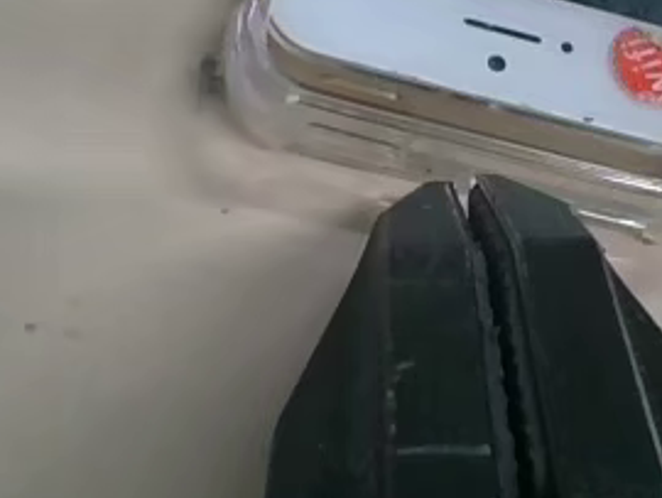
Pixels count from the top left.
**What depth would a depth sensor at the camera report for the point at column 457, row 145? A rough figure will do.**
~11 cm

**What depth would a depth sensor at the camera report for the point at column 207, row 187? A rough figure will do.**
~11 cm

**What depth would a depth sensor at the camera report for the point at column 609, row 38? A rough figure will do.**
~11 cm

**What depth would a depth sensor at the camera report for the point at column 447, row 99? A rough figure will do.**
~11 cm

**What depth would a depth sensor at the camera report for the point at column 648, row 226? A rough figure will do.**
~11 cm

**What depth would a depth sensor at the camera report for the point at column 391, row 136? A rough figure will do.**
~11 cm

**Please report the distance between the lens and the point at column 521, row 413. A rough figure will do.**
~6 cm

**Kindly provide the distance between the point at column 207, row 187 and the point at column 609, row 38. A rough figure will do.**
~5 cm

